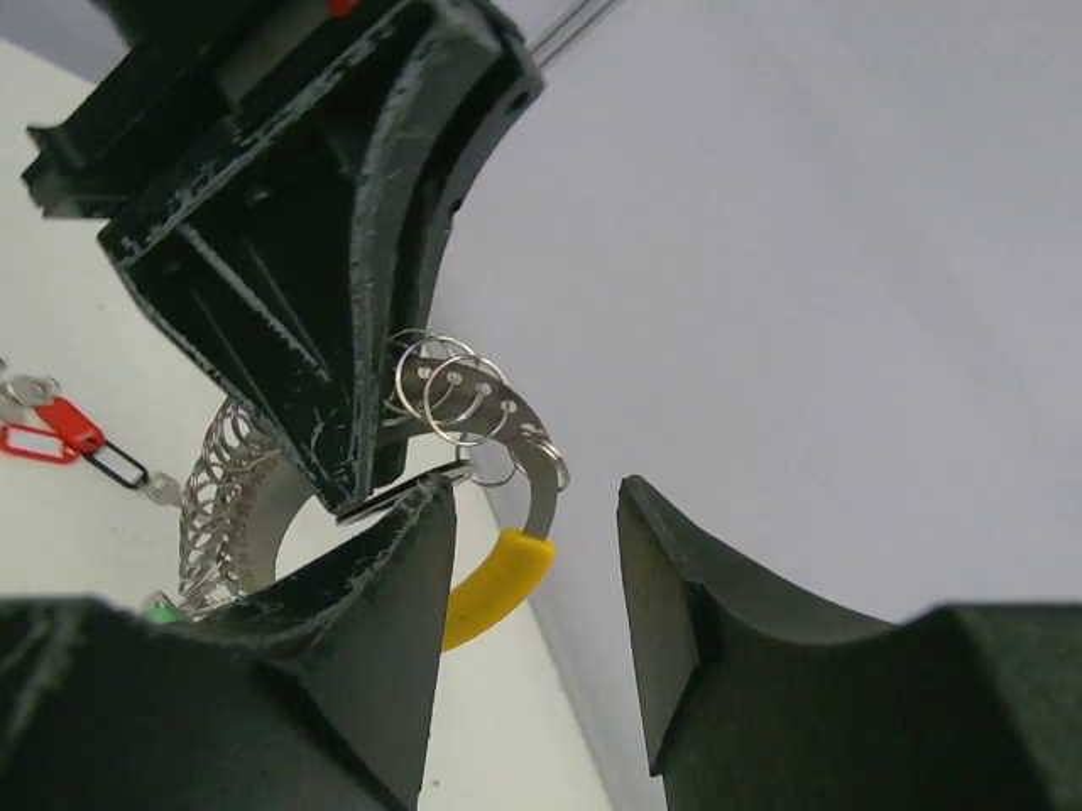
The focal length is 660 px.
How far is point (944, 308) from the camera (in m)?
0.624
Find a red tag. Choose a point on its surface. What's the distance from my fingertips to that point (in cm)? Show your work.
Where the fingertips would meet: pixel (537, 488), depth ≈ 14.9 cm
Red tag: pixel (73, 426), depth ≈ 44.0 cm
Forward = object depth - fingertip depth = 44.0 - 14.9 = 29.1 cm
Right of the fingertips ≈ -31.6 cm
Down from the fingertips ≈ -0.6 cm
Distance = sqrt(forward^2 + right^2 + down^2) = sqrt(29.1^2 + (-31.6)^2 + (-0.6)^2) = 43.0 cm
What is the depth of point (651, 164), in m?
0.796
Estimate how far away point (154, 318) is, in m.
0.152
